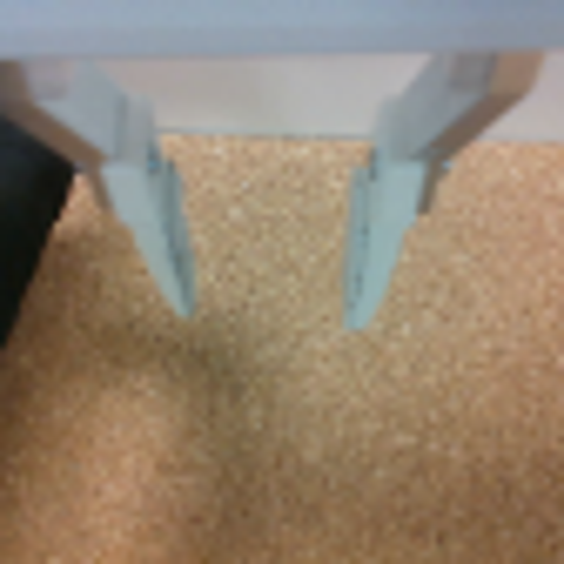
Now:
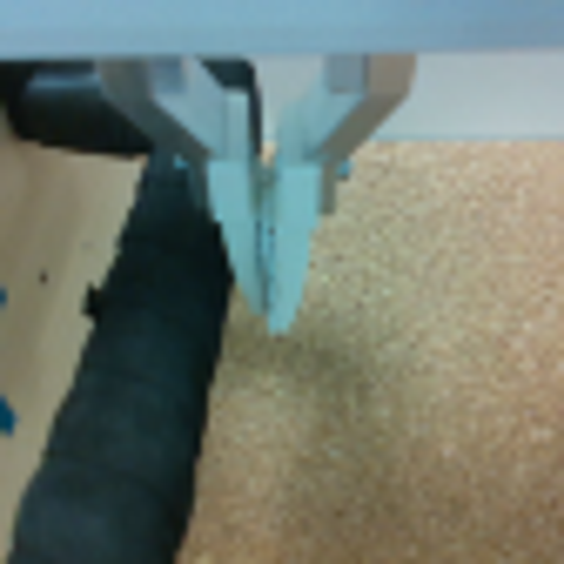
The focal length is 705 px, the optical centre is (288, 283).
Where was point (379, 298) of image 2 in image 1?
[264, 298]
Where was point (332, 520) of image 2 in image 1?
[186, 525]
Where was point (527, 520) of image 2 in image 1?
[381, 526]
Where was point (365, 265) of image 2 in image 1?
[254, 265]
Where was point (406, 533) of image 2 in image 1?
[259, 539]
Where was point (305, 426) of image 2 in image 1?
[172, 428]
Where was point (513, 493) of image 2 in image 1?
[371, 499]
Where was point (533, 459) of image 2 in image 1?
[395, 465]
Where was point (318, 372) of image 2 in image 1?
[193, 373]
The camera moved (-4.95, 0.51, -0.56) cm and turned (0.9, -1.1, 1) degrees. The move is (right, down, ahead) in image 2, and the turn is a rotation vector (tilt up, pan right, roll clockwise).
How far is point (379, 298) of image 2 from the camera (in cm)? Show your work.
Match in image 1: (264, 298)
Lens distortion: small
Without the rotation = (264, 298) rotated by (-0.9, 1.1, -1) degrees = (278, 309)
Parallax in x = 278 - 379 = -101 px
Pixels from centre = 278 - 288 = -10 px
Depth = (focal length * move right - pixels from centre * move ahead) / parallax = (705 * (-4.95) - (-10) * (-0.56)) / (-101) = (-3489.75 - 5.6) / (-101) = -3495.35 / (-101) = 34.6 cm
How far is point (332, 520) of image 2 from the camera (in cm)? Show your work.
Match in image 1: (186, 525)
Lens distortion: small
Without the rotation = (186, 525) rotated by (-0.9, 1.1, -1) degrees = (204, 538)
Parallax in x = 204 - 332 = -128 px
Pixels from centre = 204 - 288 = -84 px
Depth = (focal length * move right - pixels from centre * move ahead) / parallax = (705 * (-4.95) - (-84) * (-0.56)) / (-128) = (-3489.75 - 47.04) / (-128) = -3536.79 / (-128) = 27.6 cm
